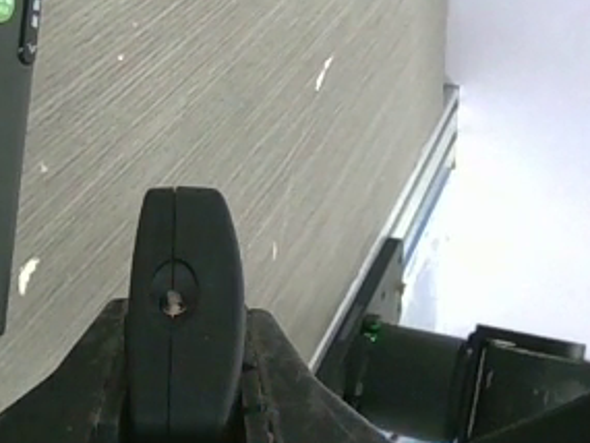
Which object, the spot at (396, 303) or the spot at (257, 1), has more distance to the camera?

the spot at (396, 303)

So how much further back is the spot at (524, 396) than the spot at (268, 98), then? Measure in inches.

about 4.5 in

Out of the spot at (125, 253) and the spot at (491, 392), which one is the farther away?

the spot at (491, 392)

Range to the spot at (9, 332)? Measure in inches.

about 8.6 in

